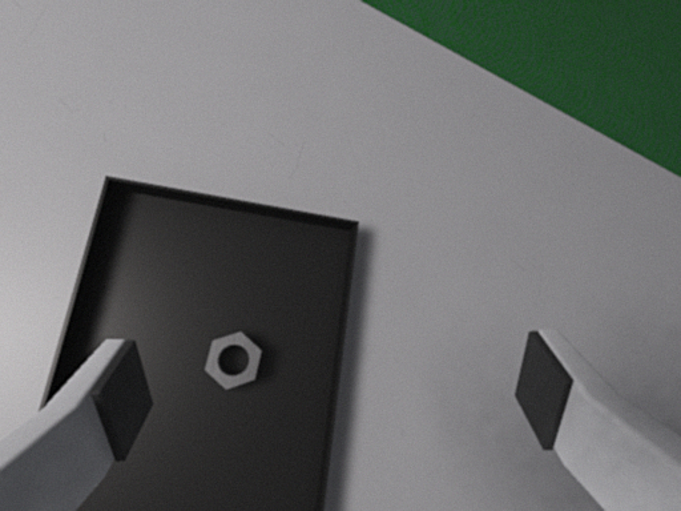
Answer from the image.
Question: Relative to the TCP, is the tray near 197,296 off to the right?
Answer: no

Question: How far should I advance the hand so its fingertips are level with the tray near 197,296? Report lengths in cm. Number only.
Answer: 22.2

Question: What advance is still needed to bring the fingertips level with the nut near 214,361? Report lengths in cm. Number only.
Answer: 17.5

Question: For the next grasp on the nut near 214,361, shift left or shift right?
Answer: left

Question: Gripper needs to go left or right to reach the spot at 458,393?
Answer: right

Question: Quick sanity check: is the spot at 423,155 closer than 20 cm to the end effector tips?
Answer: no

